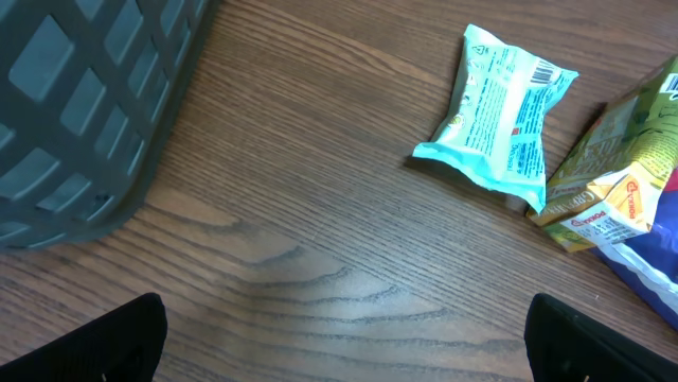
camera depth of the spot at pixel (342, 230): 21.4 centimeters
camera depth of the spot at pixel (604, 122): 24.2 centimeters
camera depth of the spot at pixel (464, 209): 22.7 centimeters
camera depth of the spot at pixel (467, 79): 23.3 centimeters
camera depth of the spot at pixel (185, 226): 20.5 centimeters
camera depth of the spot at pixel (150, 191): 21.0 centimeters
